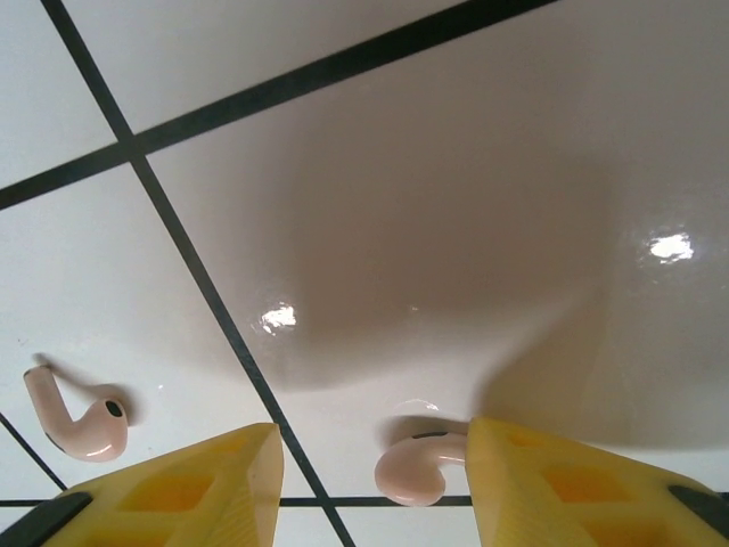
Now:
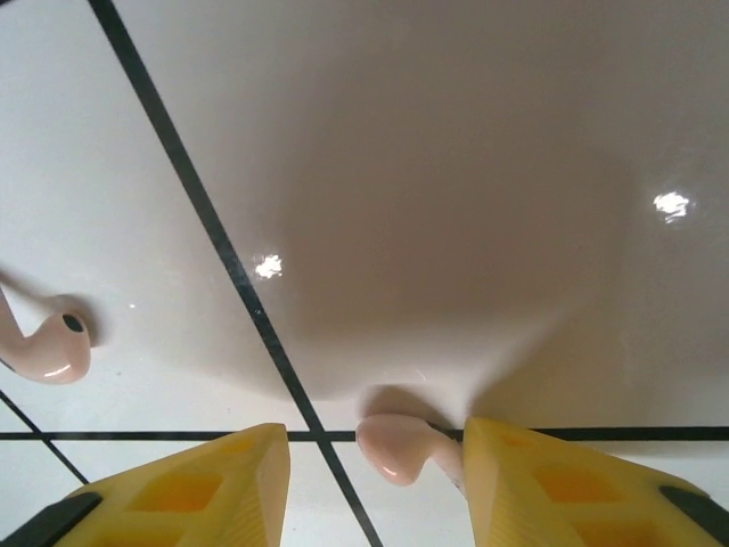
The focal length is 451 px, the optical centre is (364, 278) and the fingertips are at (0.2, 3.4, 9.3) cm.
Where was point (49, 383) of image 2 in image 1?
[93, 461]
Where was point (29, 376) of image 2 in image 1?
[76, 456]
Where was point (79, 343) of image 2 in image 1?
[118, 426]
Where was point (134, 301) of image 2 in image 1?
[162, 382]
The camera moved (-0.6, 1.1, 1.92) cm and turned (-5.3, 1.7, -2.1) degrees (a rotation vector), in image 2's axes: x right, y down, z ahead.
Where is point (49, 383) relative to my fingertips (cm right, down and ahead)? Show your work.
Same point in image 1: (93, 461)
Lens distortion: small
With the camera's turn undone = (93, 461) rotated by (5.3, -1.7, 2.1) degrees = (78, 407)
Shift in x = 78 − 49 = 29 px
Pixels from centre = 78 − 364 = -286 px
Depth = (focal length × move right − pixels from centre × move ahead) / shift = (451 × (-0.6) − (-286) × 1.92) / 29 = (-270.6 − (-549.12)) / 29 = 278.52 / 29 = 9.6 cm
Right of the camera = (x − centre x) × depth / focal length = (49 − 364) × 9.6 / 451 = -6.7 cm
Down from the camera = (y − centre y) × depth / focal length = (383 − 278) × 9.6 / 451 = 2.2 cm
From the fingertips = (right, down, depth) − fingertips = (-6.7, 2.2, 9.6) − (0.2, 3.4, 9.3) = (-6.9, -1.2, 0.3) cm
If I closed now, would that point be between the fingertips? no
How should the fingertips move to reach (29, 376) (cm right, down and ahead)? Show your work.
Same point in image 1: (76, 456)
Lens distortion: small
With the camera's turn undone = (76, 456) rotated by (5.3, -1.7, 2.1) degrees = (60, 402)
Shift in x = 60 − 29 = 31 px
Pixels from centre = 60 − 364 = -304 px
Depth = (focal length × move right − pixels from centre × move ahead) / shift = (451 × (-0.6) − (-304) × 1.92) / 31 = (-270.6 − (-583.68)) / 31 = 313.08 / 31 = 10.1 cm
Right of the camera = (x − centre x) × depth / focal length = (29 − 364) × 10.1 / 451 = -7.5 cm
Down from the camera = (y − centre y) × depth / focal length = (376 − 278) × 10.1 / 451 = 2.2 cm
From the fingertips = (right, down, depth) − fingertips = (-7.5, 2.2, 10.1) − (0.2, 3.4, 9.3) = (-7.7, -1.2, 0.8) cm
If I closed now, would that point be between the fingertips? no
